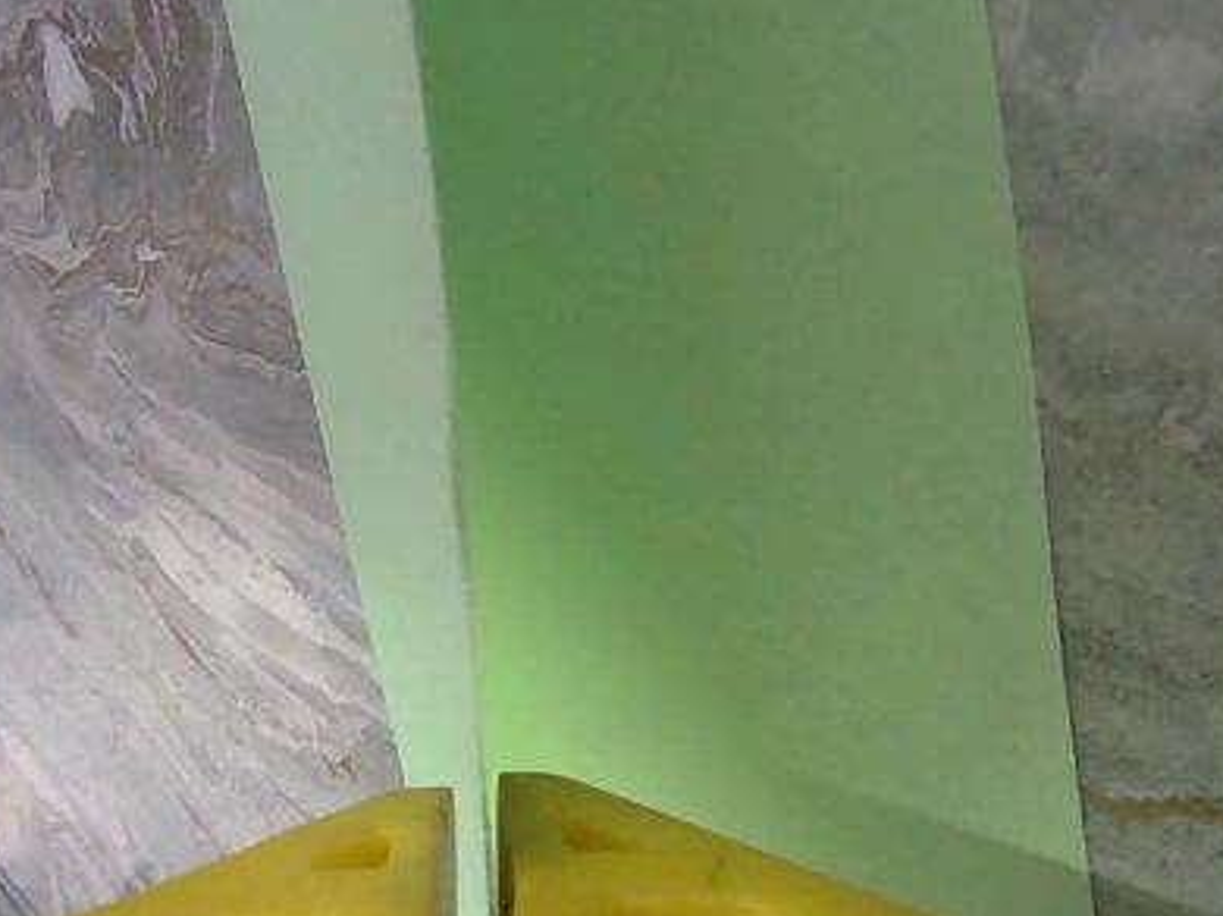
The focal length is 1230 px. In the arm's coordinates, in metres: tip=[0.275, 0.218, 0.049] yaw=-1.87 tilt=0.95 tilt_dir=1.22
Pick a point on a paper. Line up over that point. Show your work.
Paper: at (757, 575)
Spot straight below the gripper: (719, 706)
Gap right in the picture ≈ 0.002 m
Gap up in the picture ≈ 0.013 m
Picture right, in the arm's axes = (cos(yaw), sin(yaw)) = (cos(-1.87), sin(-1.87)) = (-0.295, -0.956)
Picture up, in the arm's axes = (-sin(yaw), cos(yaw)) = (0.956, -0.295)
Move = gap right × picture right + gap up × picture up = 0.002 × (-0.295, -0.956) + 0.013 × (0.956, -0.295) = (0.012, -0.006) m
Goal = tip + move = (0.275, 0.218) + (0.012, -0.006) = (0.287, 0.212) m
Length of the move = √(0.012² + (-0.006)²) = 0.013 m
Lined up already (within 0.02 m)? 0.013 < 0.02, so yes
